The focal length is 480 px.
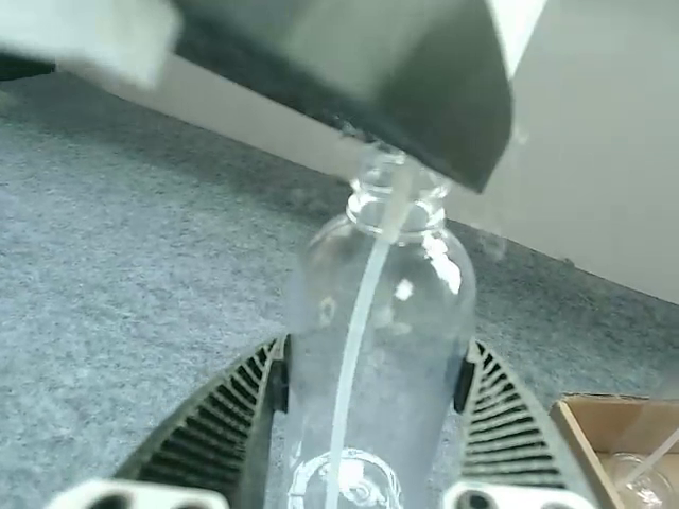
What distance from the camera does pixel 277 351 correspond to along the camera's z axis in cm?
11.0

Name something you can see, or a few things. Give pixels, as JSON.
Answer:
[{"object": "upright clear bottle", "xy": [376, 309]}]

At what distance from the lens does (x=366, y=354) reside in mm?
95

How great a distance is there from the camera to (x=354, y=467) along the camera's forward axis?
0.11 meters

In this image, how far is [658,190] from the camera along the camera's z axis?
390 millimetres

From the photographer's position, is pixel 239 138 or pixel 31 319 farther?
pixel 239 138

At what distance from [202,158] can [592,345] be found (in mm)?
409

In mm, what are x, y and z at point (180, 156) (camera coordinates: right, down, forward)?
(-180, -104, 505)

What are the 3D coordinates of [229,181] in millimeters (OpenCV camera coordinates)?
(-121, -73, 476)

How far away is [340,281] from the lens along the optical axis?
0.09 m

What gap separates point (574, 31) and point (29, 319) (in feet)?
1.41

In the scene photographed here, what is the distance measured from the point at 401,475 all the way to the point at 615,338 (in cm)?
31.2

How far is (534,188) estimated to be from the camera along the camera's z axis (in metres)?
0.43

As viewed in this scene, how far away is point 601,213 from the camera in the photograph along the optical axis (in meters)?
0.42

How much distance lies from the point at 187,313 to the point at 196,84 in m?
0.36

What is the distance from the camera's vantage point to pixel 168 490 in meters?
0.07

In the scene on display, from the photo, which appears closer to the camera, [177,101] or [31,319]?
[31,319]
